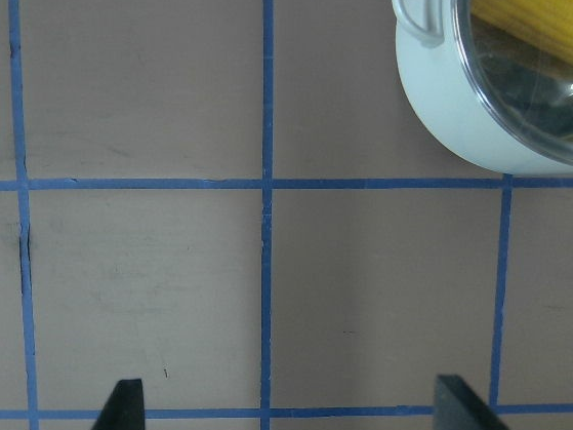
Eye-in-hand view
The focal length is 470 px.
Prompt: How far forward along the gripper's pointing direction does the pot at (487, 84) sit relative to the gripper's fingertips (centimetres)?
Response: 18.4 centimetres more.

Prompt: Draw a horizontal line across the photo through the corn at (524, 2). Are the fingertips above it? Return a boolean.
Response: False.

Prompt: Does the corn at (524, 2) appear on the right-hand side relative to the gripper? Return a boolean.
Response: True

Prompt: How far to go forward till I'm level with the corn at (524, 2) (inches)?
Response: Estimated 9.0 inches.

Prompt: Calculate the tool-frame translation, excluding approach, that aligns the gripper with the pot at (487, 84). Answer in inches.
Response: Shift 6.1 inches to the right and 5.2 inches up.

